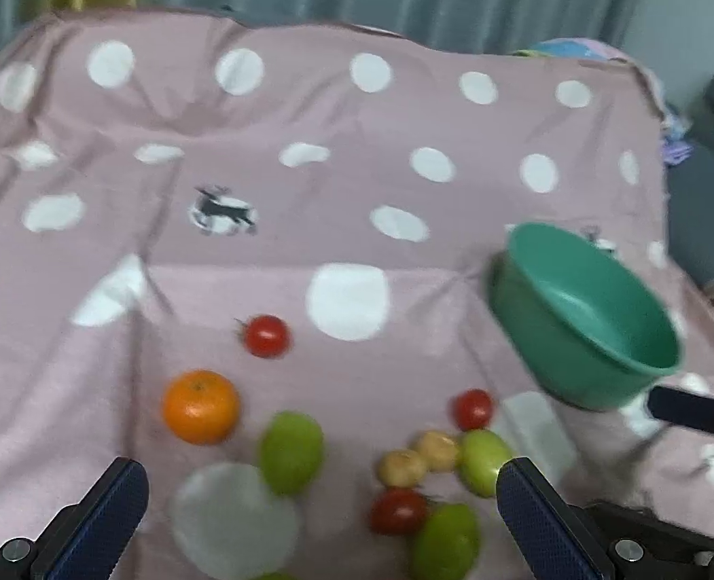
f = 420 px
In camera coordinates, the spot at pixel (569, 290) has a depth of 0.44 metres.
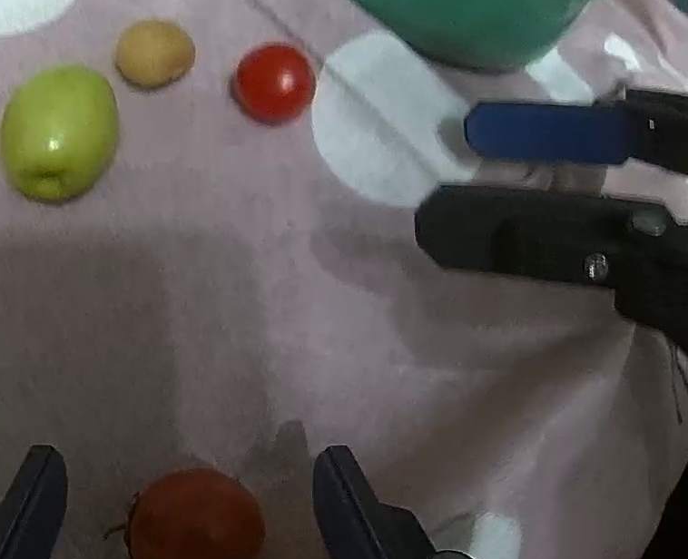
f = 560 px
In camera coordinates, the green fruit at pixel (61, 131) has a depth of 0.13 metres.
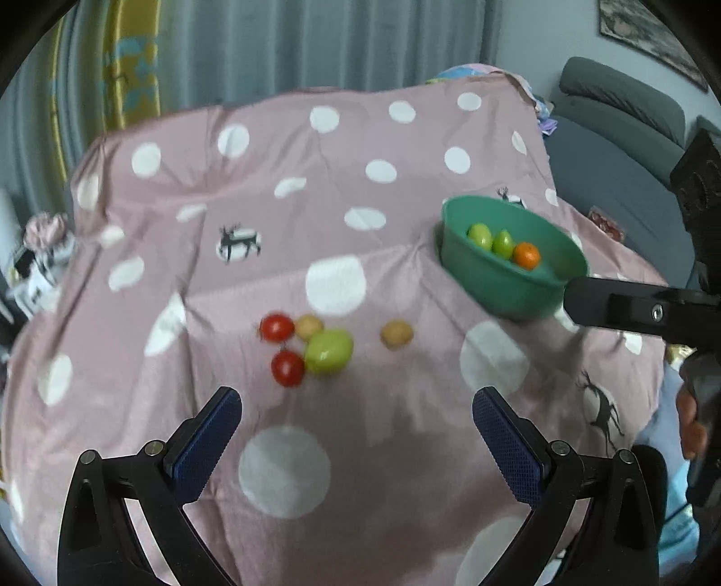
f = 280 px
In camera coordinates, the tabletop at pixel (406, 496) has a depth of 0.16 metres.
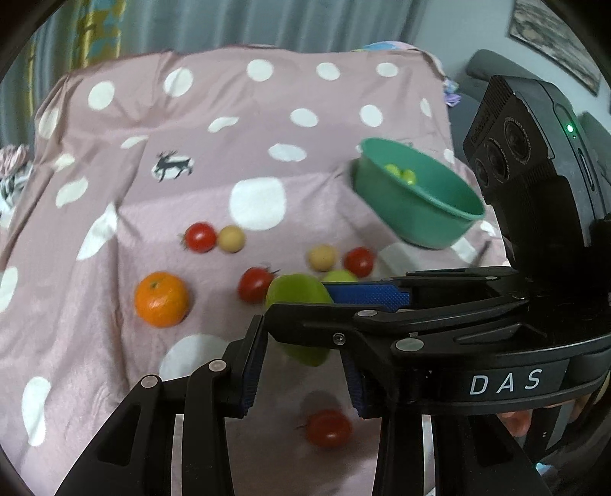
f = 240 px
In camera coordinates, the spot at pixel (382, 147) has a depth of 0.34 metres.
